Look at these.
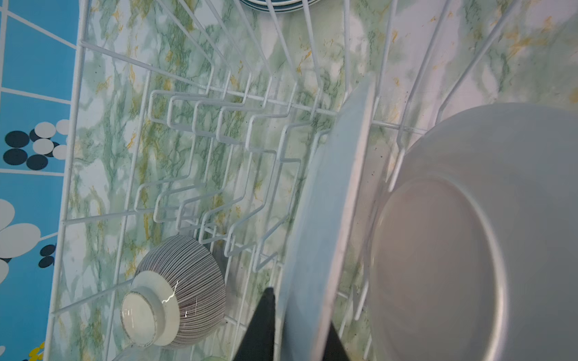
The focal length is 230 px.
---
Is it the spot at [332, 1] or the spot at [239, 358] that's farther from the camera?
The spot at [332, 1], by depth.
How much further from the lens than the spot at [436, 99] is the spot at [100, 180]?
The gap is 6.2 inches.
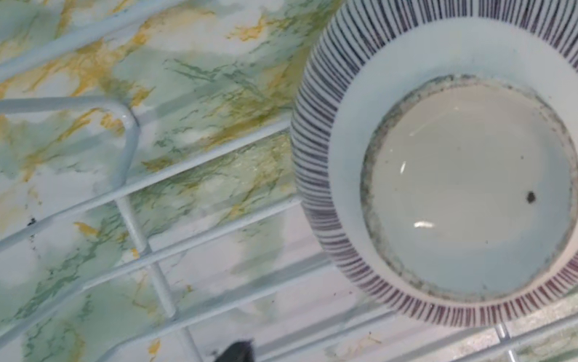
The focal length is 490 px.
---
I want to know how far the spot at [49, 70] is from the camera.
Maybe 8.8 inches.
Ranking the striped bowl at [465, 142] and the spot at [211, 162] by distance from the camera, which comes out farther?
The spot at [211, 162] is the more distant one.
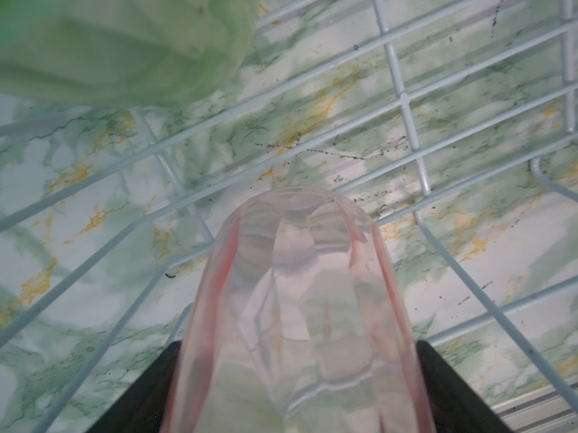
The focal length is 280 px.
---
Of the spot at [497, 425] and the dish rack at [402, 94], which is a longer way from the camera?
I'd go with the dish rack at [402, 94].
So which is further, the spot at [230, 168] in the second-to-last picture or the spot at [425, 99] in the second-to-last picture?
The spot at [230, 168] in the second-to-last picture is further away.
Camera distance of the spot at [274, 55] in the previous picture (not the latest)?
It's roughly 7.7 inches from the lens.
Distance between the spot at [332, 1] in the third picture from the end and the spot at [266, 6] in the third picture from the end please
Around 2.6 inches, point to point.
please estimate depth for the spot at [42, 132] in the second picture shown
Approximately 9.1 inches.
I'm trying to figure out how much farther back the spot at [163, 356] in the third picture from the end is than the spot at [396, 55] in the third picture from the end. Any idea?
It's 2.6 inches deeper.
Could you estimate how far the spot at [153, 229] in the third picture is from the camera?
Roughly 6.5 inches from the viewpoint.
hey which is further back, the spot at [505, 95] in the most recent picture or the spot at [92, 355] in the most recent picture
The spot at [92, 355] in the most recent picture is further.
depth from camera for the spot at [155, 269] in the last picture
It's 6.9 inches away.
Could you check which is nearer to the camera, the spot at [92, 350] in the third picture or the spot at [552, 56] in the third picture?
The closer one is the spot at [552, 56] in the third picture.
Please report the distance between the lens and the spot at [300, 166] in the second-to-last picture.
Its depth is about 5.7 inches.
